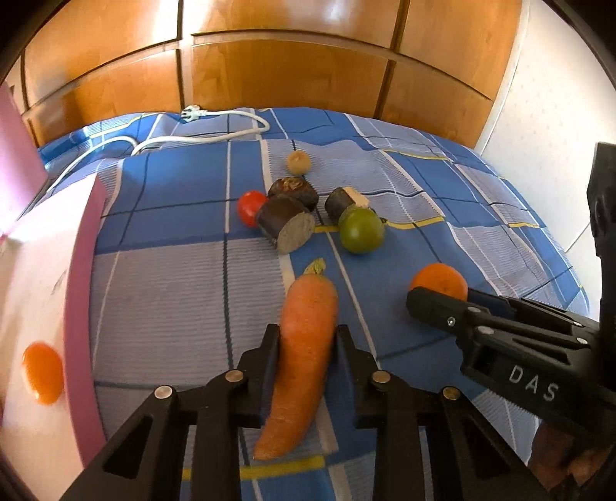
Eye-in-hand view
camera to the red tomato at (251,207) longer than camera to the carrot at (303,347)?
yes
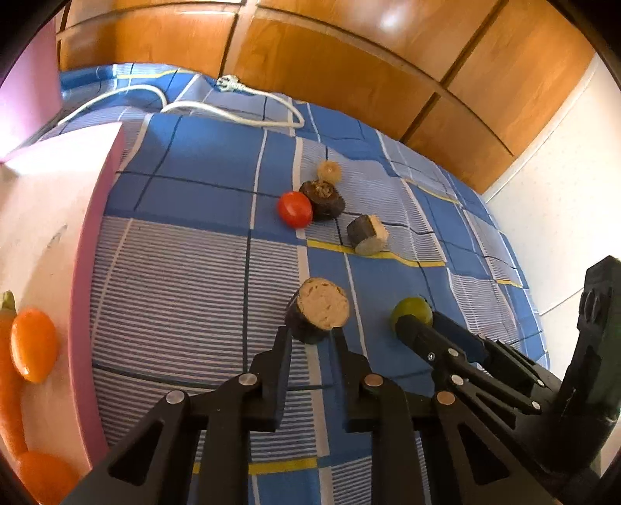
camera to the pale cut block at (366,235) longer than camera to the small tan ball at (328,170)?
no
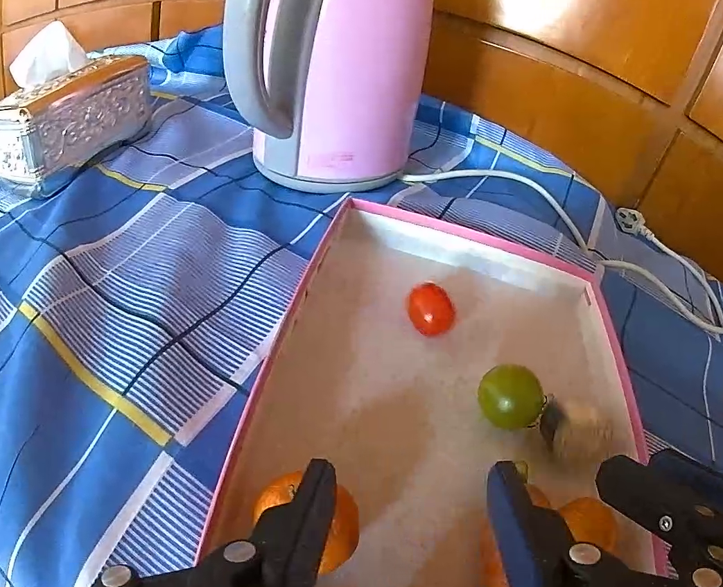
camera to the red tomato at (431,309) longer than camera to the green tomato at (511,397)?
yes
